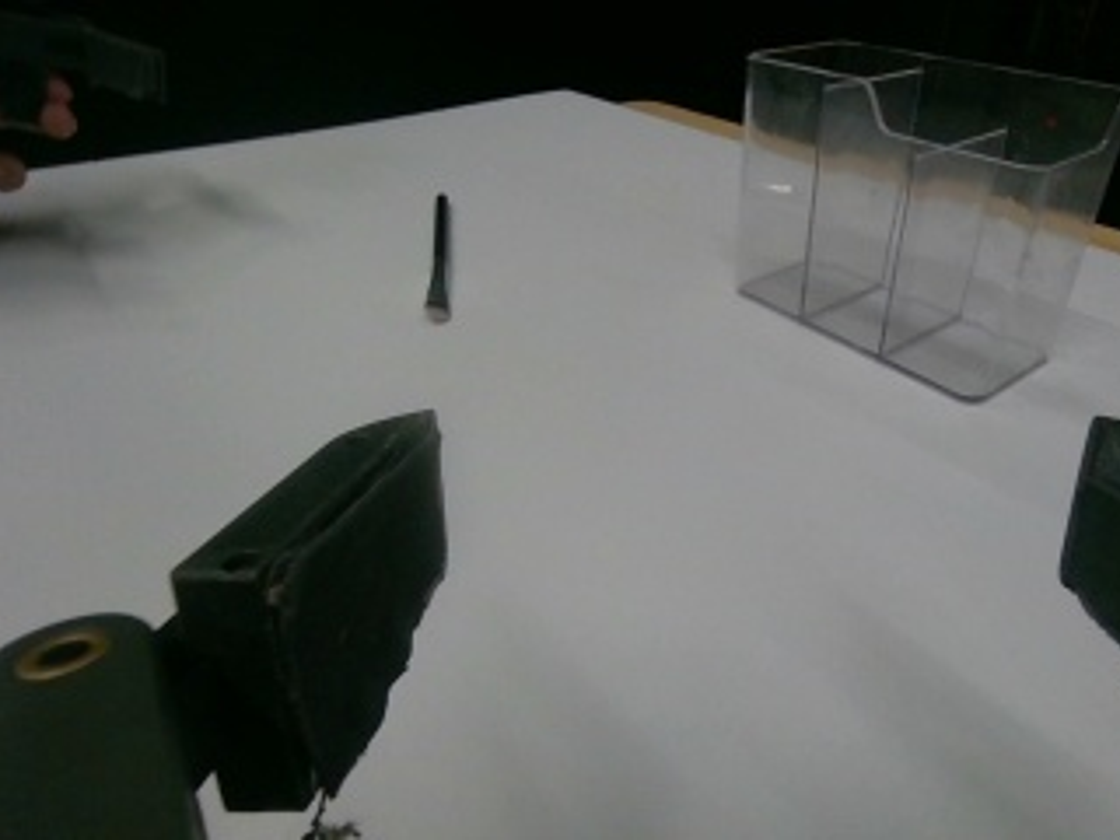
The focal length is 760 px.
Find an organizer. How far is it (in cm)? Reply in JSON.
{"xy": [929, 162], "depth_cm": 25.0}
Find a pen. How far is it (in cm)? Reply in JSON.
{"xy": [439, 306], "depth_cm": 32.9}
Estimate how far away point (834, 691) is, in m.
0.18
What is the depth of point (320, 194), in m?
0.46
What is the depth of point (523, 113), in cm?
62.2
